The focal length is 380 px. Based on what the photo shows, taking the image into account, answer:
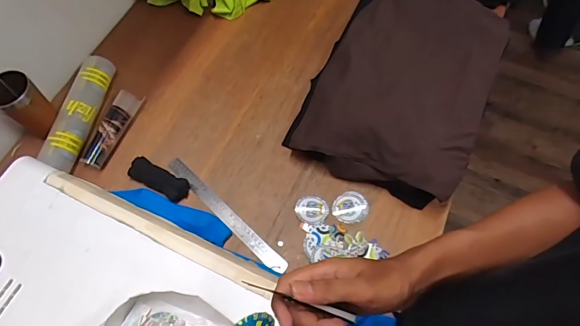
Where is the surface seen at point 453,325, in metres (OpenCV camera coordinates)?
(0.170, 0.169, 0.398)

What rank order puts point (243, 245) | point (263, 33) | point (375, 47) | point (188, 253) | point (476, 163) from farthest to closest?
point (476, 163), point (263, 33), point (375, 47), point (243, 245), point (188, 253)

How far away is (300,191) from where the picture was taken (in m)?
0.778

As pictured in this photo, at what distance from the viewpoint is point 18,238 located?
1.870 ft

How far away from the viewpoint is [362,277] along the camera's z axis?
34.4cm

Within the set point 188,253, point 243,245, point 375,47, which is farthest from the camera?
point 375,47

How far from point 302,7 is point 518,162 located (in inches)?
49.67

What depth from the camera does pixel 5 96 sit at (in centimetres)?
73.1

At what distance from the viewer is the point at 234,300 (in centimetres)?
54.1

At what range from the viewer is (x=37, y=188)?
60.0cm

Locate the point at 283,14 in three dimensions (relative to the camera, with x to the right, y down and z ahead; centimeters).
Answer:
(-1.6, -37.5, 96.9)

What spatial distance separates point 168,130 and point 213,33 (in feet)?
0.952

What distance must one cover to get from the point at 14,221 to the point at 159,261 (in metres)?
0.234

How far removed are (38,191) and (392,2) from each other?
782mm

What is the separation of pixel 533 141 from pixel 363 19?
4.155ft

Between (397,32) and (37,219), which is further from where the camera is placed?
(397,32)

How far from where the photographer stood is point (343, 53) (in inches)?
33.03

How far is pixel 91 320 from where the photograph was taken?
0.535 meters

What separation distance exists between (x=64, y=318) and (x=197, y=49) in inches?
25.81

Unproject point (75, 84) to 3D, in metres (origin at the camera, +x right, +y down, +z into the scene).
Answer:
(-0.468, -0.171, 0.834)

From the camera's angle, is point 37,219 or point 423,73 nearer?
point 37,219

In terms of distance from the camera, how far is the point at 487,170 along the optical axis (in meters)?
1.670

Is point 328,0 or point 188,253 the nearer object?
point 188,253
